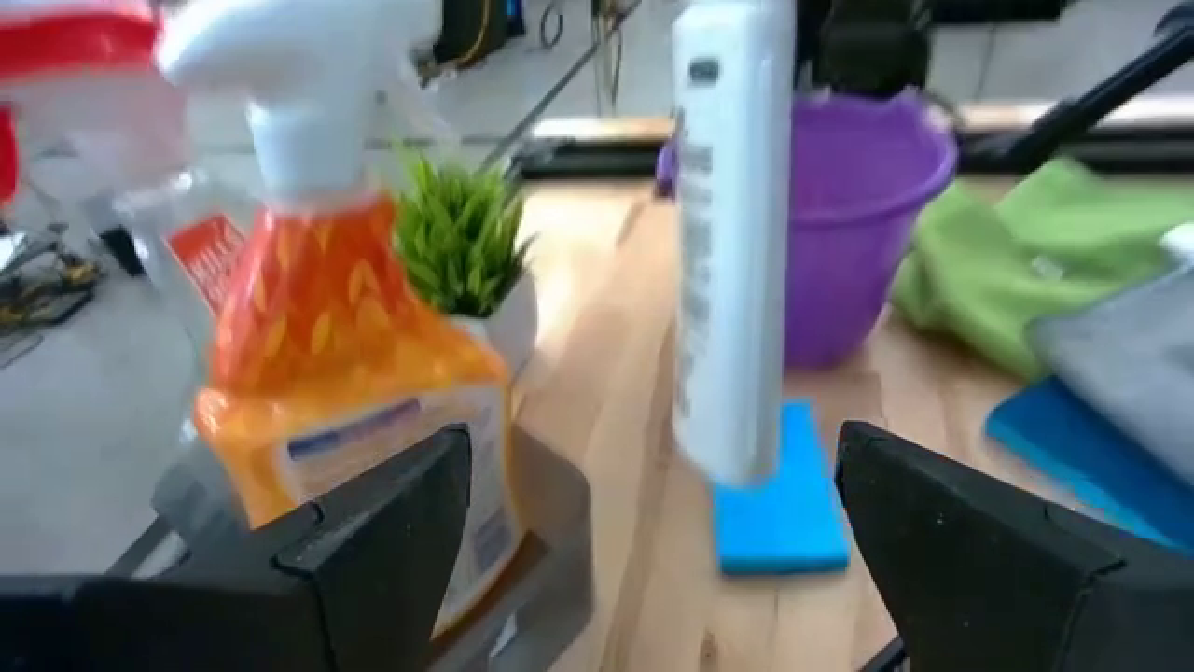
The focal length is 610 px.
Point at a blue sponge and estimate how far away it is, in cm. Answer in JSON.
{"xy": [777, 519], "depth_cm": 30.4}
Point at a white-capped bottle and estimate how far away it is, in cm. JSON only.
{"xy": [732, 34], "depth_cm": 15.7}
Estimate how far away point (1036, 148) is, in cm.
53.4
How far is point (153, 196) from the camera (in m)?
0.222
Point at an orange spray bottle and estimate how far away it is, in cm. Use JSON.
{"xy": [346, 372], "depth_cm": 20.7}
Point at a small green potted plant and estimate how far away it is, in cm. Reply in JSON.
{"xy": [458, 245], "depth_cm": 35.7}
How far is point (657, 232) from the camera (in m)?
0.568
